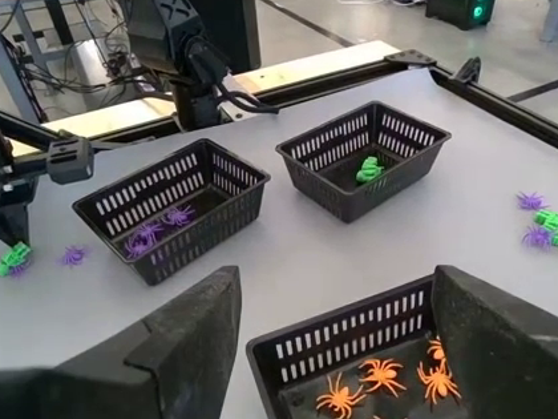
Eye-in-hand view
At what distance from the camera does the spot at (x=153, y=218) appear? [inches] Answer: 18.1in
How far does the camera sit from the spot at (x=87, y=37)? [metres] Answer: 3.003m
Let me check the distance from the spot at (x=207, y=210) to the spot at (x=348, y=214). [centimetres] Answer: 15.3cm
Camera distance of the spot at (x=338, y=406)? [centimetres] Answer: 29.4cm
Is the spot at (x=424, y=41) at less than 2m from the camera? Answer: No
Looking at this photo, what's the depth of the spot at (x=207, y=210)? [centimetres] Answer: 47.0cm
